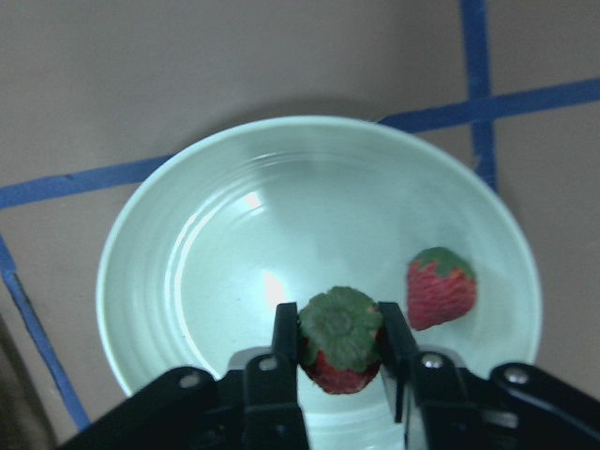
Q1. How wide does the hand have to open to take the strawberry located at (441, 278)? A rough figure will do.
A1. 1 inch

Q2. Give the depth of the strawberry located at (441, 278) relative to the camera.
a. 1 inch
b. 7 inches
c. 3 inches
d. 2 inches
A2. b.

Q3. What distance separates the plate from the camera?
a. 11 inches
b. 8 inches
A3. b.

